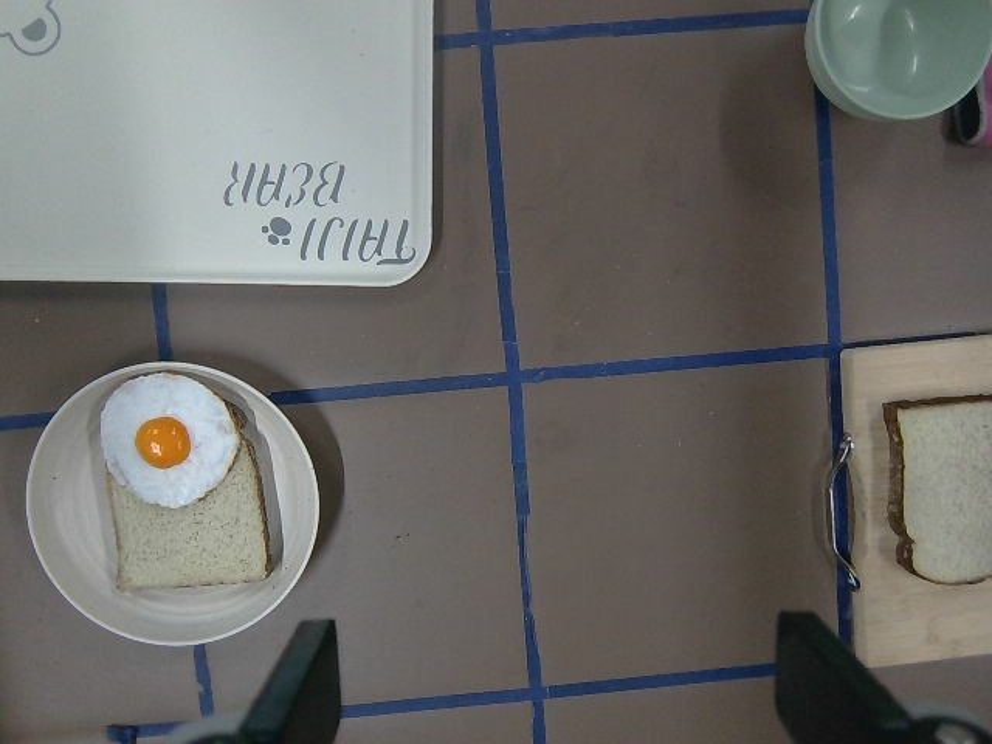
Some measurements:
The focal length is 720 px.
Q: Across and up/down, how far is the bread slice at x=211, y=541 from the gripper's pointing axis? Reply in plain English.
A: To center the bread slice at x=211, y=541 on the tool axis, the gripper moves 0.214 m to the left and 0.099 m down.
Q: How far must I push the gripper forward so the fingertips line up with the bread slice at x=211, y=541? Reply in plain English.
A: The axial distance from the jaws to the bread slice at x=211, y=541 is 0.335 m.
